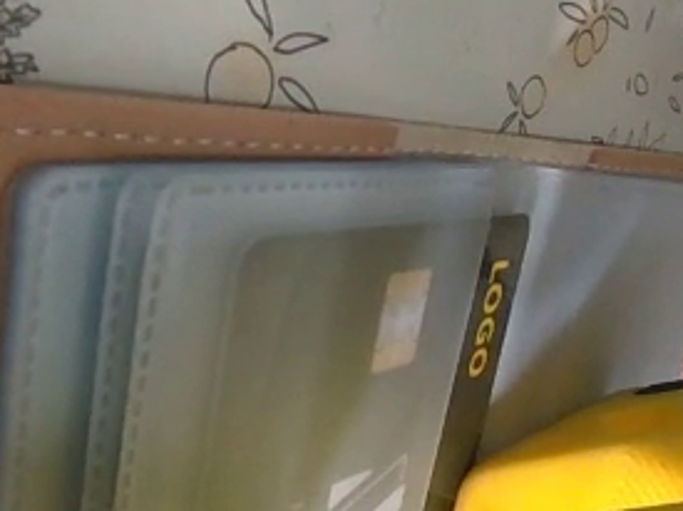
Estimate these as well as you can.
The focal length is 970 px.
Query: which is deeper the spot at pixel (381, 430) or the spot at pixel (140, 28)
Result: The spot at pixel (381, 430)
Query: How far into the scene is the spot at pixel (391, 179), counting from the camera?
Result: ~0.096 m
Query: Camera-to-spot at pixel (284, 390) range?
Result: ~0.092 m
Query: What's the distance from my viewpoint to the spot at pixel (170, 115)?
Result: ~0.082 m
Query: Which one is closer to the lens, the spot at pixel (637, 460) or the spot at pixel (242, 470), in this image?
Result: The spot at pixel (242, 470)
Query: Measure the spot at pixel (391, 179) to the spot at pixel (242, 470), straight line.
Result: ~0.032 m
Query: Please estimate how far the spot at pixel (381, 430) lies from the spot at pixel (170, 115).
Result: ~0.044 m
Query: Work out how far the spot at pixel (140, 28) is from the spot at pixel (637, 460).
Result: ~0.083 m
